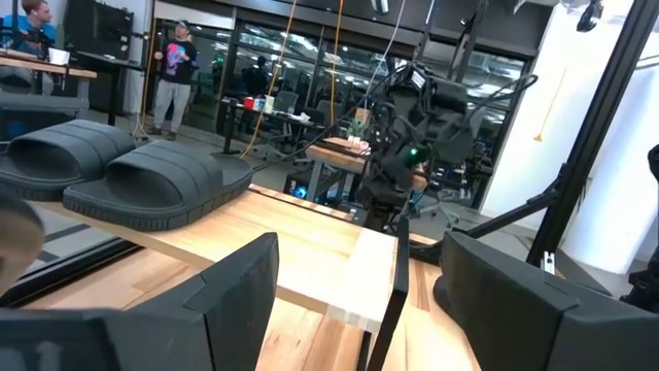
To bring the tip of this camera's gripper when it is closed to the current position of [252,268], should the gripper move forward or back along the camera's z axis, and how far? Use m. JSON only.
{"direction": "back", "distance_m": 0.030}

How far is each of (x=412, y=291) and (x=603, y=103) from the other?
528mm

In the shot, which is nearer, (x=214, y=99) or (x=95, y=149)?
(x=95, y=149)

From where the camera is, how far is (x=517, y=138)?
15.125 ft

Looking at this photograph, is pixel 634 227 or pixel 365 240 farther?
pixel 634 227

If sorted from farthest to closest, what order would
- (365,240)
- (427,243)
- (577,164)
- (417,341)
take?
(427,243), (577,164), (417,341), (365,240)

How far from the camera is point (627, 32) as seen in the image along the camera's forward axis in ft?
2.04

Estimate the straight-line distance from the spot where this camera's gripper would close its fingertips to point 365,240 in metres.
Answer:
0.30

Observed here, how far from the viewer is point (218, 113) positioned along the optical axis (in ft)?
16.73

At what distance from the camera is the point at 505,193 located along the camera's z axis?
472.6 centimetres

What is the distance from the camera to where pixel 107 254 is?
47.8 cm

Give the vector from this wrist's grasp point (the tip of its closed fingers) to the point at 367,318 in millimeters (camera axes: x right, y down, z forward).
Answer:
(17, 81, 146)

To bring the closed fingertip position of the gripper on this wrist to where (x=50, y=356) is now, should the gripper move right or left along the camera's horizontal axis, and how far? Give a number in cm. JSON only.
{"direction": "left", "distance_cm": 4.0}

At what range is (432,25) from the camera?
15.619ft

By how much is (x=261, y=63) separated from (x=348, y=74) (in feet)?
4.34

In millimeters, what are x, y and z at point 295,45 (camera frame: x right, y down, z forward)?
(-538, -2096, 4883)

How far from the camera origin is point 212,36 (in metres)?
4.91

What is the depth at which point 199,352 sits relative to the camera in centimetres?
5.5

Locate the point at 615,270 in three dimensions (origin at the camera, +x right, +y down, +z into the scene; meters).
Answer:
(3.260, 0.939, 3.794)

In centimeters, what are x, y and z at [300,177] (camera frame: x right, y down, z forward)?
(-27.5, -9.6, 292.6)

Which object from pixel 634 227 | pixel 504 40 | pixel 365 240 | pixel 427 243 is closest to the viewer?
pixel 365 240

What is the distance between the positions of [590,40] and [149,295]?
17.405 ft

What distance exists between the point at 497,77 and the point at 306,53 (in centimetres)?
279.4

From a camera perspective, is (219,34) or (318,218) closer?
(318,218)

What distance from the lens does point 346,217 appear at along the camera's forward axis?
93.5 cm

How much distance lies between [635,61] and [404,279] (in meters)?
0.70

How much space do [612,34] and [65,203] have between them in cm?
534.2
